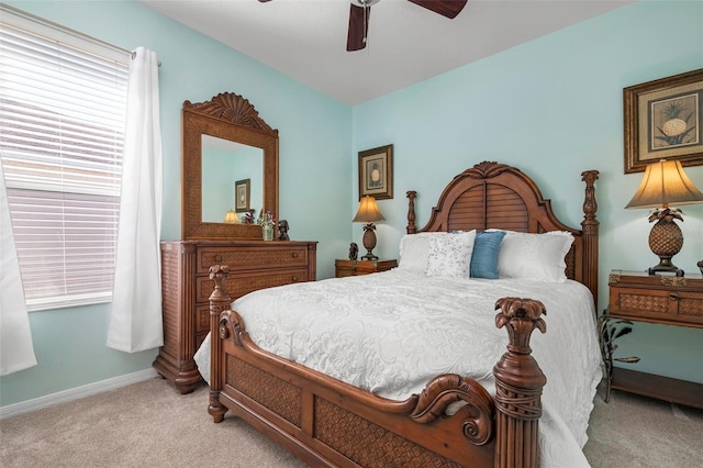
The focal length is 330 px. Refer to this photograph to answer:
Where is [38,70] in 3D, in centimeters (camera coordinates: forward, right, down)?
(208, -195, -102)

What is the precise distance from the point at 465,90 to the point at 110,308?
358 cm

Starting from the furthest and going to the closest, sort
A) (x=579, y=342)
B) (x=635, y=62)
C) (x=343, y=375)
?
(x=635, y=62)
(x=579, y=342)
(x=343, y=375)

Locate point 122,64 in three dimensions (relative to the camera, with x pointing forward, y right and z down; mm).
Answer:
(2400, -1649, -1222)

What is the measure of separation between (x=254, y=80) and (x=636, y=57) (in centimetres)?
316

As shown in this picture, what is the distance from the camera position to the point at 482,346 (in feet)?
3.33

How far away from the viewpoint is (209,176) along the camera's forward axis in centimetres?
287

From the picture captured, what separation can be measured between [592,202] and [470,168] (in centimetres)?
104

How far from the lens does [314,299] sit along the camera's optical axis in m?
1.61

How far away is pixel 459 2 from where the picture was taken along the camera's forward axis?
1866 mm

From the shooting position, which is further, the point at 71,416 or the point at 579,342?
the point at 71,416

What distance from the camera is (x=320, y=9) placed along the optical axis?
8.14 feet

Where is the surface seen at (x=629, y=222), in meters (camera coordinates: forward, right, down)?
(2.46, 2.05, -0.09)

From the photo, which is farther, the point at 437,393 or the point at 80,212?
the point at 80,212

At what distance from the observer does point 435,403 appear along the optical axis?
0.97 metres

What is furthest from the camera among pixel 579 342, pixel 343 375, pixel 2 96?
pixel 2 96

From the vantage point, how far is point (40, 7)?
81.8 inches

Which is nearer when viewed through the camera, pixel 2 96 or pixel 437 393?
pixel 437 393

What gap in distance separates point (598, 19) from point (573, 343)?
2584 millimetres

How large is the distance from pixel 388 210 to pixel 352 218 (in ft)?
1.85

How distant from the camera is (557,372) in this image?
3.67 ft

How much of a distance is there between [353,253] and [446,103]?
6.14 feet

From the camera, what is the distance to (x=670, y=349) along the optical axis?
2.31 meters
